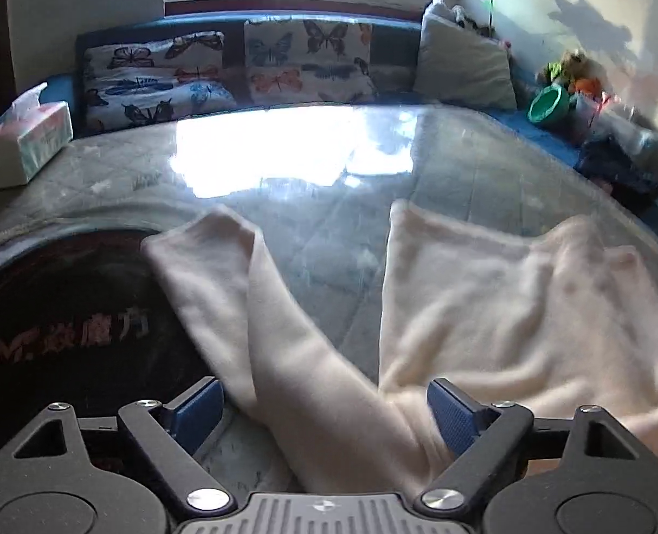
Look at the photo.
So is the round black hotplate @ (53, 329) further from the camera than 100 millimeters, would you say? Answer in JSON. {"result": true}
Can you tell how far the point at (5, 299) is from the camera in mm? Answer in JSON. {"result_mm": 220}
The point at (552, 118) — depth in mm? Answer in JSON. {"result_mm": 1640}
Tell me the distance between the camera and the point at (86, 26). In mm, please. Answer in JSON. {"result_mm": 1318}
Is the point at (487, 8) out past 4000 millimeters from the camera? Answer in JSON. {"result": false}
